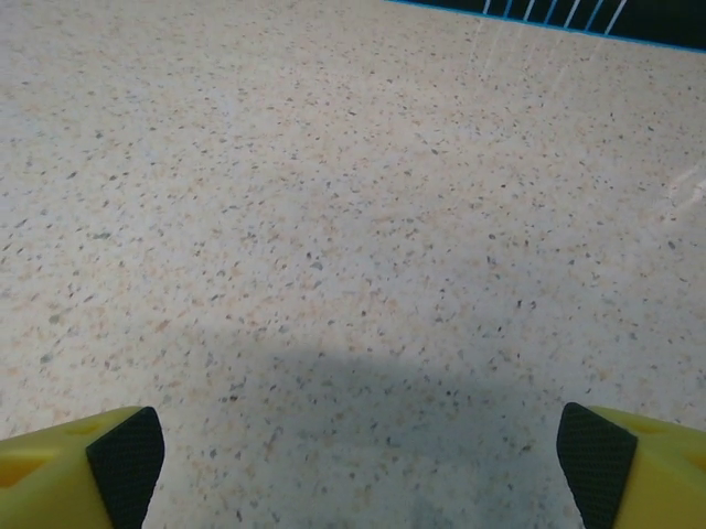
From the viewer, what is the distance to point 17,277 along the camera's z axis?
0.603ft

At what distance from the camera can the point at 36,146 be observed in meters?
0.229

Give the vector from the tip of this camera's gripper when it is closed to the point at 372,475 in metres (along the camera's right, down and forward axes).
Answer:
(0.005, 0.039, 0.059)

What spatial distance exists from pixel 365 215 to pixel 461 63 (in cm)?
17.0

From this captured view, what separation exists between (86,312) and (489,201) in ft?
0.661

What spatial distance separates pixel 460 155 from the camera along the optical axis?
255mm

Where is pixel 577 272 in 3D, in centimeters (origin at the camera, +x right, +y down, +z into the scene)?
(11.0, 0.2, 21.3)

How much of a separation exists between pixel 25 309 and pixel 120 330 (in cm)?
4.1

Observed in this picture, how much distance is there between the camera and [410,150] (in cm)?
25.3

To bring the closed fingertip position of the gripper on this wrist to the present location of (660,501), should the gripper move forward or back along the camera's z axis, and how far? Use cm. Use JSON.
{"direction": "back", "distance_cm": 2.9}

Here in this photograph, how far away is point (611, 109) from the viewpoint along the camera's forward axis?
0.298 meters

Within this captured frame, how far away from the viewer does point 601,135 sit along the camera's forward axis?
0.280 metres

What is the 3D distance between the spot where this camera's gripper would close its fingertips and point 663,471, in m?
0.054

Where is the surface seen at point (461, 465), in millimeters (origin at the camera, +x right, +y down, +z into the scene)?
(39, 72, 157)

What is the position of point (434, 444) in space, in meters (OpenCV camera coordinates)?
(0.030, 0.065, 0.160)

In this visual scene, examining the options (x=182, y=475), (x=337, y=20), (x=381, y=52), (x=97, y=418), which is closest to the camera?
(x=97, y=418)

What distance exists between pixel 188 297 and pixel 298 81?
0.170m

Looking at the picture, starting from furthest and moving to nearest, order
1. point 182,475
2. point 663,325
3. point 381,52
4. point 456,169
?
point 381,52
point 456,169
point 663,325
point 182,475

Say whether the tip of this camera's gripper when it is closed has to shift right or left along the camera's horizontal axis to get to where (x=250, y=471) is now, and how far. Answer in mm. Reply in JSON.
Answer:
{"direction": "left", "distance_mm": 37}

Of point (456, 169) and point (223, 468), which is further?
point (456, 169)

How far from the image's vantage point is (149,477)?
0.291 feet

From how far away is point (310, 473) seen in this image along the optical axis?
0.151 metres

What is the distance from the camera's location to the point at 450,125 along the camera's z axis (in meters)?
0.270

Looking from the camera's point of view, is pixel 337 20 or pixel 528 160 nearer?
pixel 528 160

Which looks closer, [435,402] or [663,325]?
[435,402]

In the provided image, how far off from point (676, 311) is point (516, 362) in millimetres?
91

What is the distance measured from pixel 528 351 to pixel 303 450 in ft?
0.338
